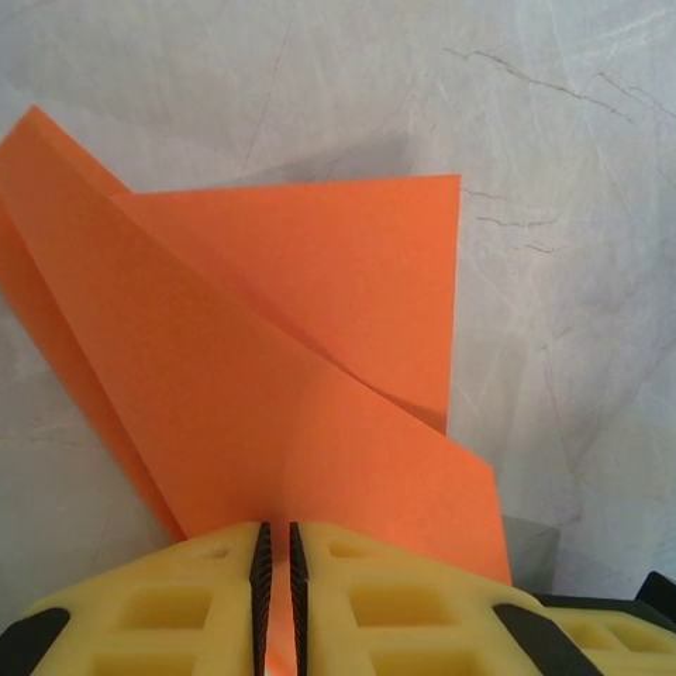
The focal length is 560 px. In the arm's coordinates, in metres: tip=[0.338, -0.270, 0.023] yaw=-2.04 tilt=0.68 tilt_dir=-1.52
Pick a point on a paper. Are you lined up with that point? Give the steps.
Paper: pixel (254, 324)
Where the gripper would land, going straight down: (278, 549)
Offset right in the image ~ -0.005 m
Offset up in the image ~ 0.039 m
Image right, in the arm's axes = (cos(yaw), sin(yaw)) = (cos(-2.04), sin(-2.04)) = (-0.452, -0.892)
Image up, in the arm's axes = (-sin(yaw), cos(yaw)) = (0.892, -0.452)
Move = offset right * image right + offset up * image up = -0.005 * (-0.452, -0.892) + 0.039 * (0.892, -0.452) = (0.037, -0.013) m
Goal = tip + move = (0.338, -0.270) + (0.037, -0.013) = (0.375, -0.283) m
Length of the move = sqrt(0.037**2 + (-0.013)**2) = 0.039 m
Lined up (within 0.02 m)? 0.039 >= 0.02, so no
